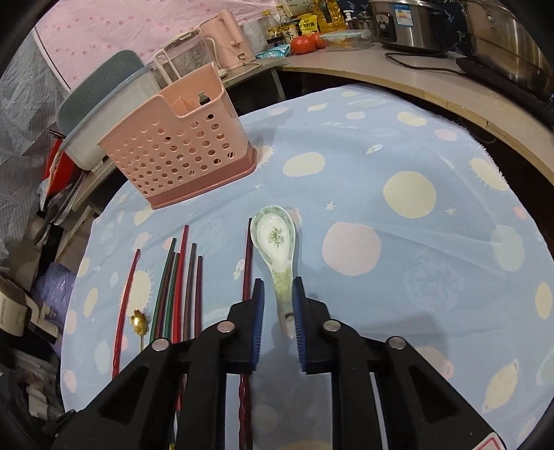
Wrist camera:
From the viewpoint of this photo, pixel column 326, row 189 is 20 cm away.
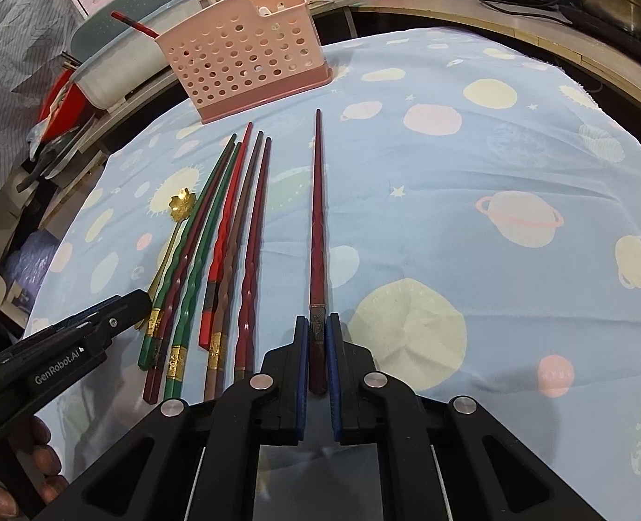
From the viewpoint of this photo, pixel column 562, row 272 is 10 cm away.
